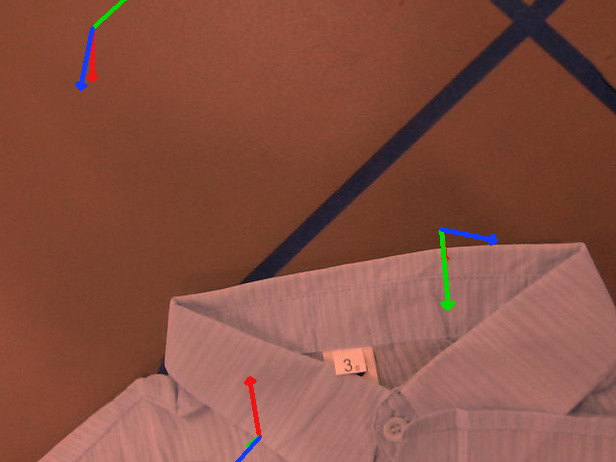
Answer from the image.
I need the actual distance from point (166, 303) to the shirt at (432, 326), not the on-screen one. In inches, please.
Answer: 5.5
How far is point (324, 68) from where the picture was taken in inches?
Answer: 9.2
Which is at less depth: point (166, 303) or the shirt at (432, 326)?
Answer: shirt at (432, 326)
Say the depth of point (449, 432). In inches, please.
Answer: 8.2
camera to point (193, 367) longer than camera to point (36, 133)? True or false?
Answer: False.
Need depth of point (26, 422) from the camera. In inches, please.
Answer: 10.2
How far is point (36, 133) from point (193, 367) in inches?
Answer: 6.8
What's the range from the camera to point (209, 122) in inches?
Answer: 9.7
